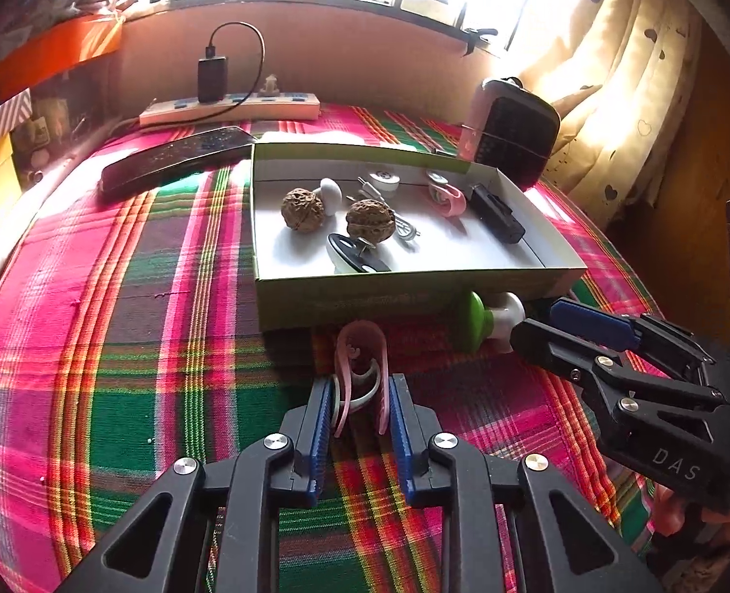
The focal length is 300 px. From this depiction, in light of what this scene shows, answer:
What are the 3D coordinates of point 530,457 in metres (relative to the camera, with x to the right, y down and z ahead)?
(0.046, 0.044, 0.065)

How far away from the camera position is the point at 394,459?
0.113 metres

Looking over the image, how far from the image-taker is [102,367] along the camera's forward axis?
102 millimetres

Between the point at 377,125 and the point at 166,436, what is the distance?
0.450m

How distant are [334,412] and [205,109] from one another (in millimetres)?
397

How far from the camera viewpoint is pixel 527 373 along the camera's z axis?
15.7 cm

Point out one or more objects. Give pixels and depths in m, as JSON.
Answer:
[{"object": "box", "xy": [353, 303], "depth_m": 0.139}, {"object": "pink clip", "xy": [344, 372], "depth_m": 0.117}]

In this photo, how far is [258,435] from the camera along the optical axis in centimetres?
10.7

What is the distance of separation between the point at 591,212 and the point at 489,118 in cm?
75.8

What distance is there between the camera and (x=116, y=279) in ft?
0.441

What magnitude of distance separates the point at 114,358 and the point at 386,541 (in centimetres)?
14.8

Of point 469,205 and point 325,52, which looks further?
point 325,52

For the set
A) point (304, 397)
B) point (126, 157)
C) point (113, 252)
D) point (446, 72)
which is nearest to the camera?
point (304, 397)

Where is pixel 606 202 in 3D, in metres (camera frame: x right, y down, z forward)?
(0.759, -0.302, 0.687)

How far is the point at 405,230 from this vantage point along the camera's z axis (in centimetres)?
21.5

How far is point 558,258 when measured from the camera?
0.220 m

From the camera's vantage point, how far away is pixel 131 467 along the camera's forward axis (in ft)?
0.262

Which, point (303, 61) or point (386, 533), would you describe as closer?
point (386, 533)
